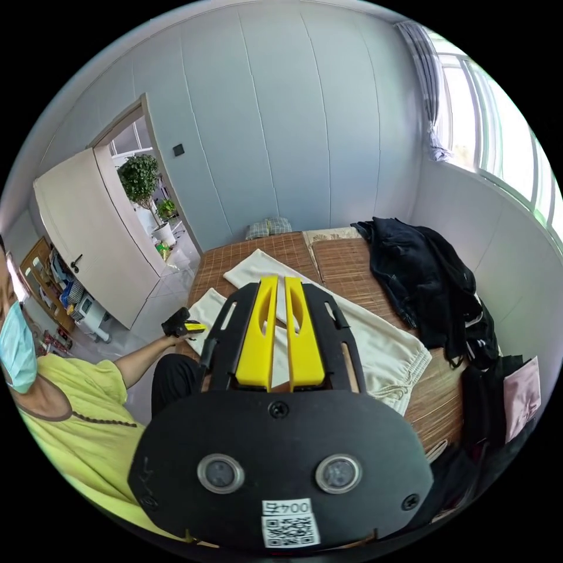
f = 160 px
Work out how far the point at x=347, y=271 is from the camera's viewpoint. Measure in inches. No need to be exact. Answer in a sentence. Looking through the camera, the point at x=347, y=271 is about 29 in away.
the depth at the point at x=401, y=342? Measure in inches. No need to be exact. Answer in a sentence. The estimated depth of the point at x=401, y=342 from the camera is 18 in.
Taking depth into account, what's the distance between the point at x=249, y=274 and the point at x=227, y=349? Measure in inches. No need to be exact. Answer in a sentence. The point at x=249, y=274 and the point at x=227, y=349 are 29 in apart.
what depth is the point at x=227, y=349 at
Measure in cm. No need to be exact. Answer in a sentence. In camera coordinates, the point at x=227, y=349 has a depth of 7 cm.
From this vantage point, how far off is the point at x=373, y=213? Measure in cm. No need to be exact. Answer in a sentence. The point at x=373, y=213 has a depth from the camera of 125 cm.
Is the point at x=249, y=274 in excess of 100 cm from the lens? No.
